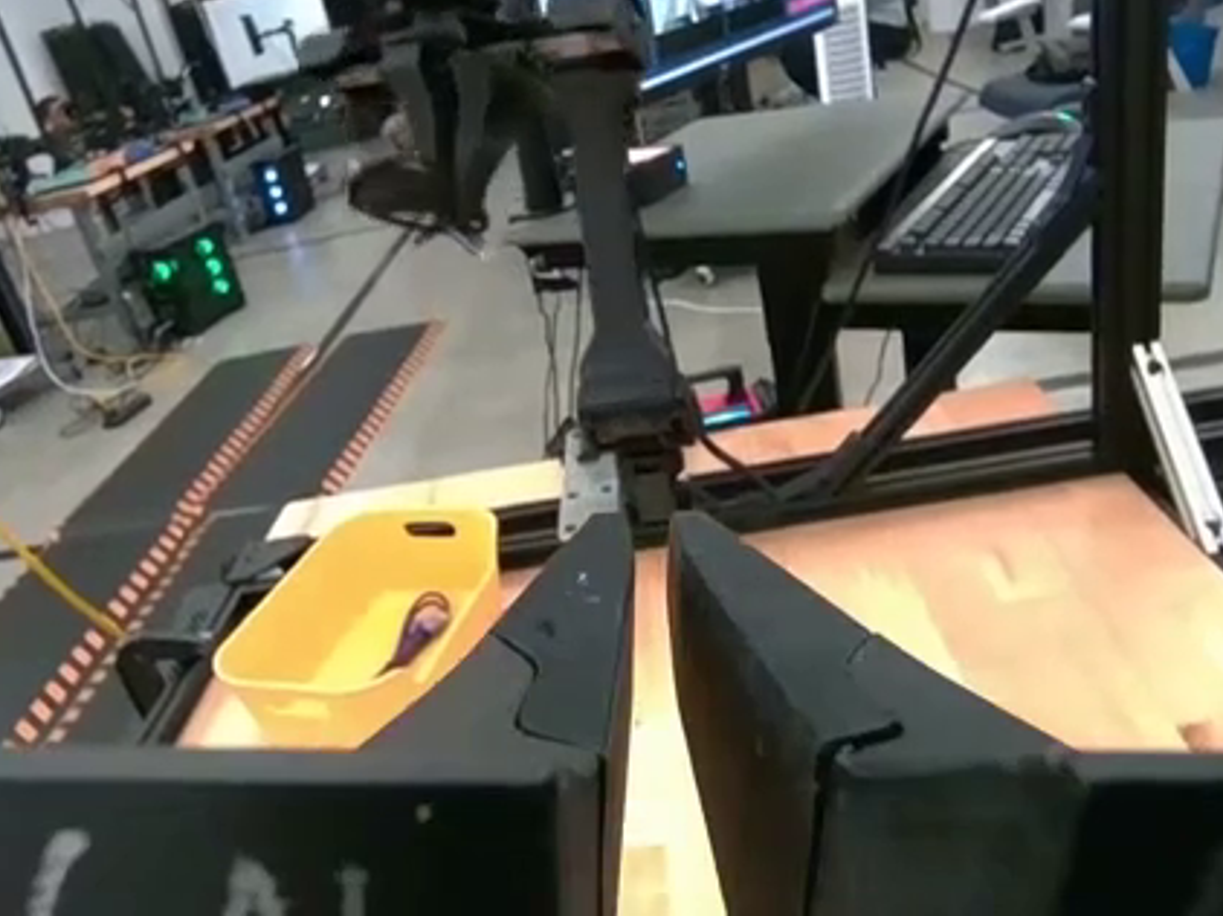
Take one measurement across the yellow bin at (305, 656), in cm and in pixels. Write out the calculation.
True size ≈ 21.7 cm
Edge pixels: (256, 720), (487, 514)
Size in pixels = √((487 − 256)² + (720 − 514)²) = 310 px
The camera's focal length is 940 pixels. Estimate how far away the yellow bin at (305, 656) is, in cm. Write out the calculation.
Depth = focal length × true size ÷ size in pixels = 940 × 21.7 ÷ 310 = 65.8 cm
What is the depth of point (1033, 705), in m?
0.529
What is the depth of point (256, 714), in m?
0.598
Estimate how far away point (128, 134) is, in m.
5.109
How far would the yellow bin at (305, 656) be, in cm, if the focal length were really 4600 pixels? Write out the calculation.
Depth = focal length × true size ÷ size in pixels = 4600 × 21.7 ÷ 310 = 322.0 cm
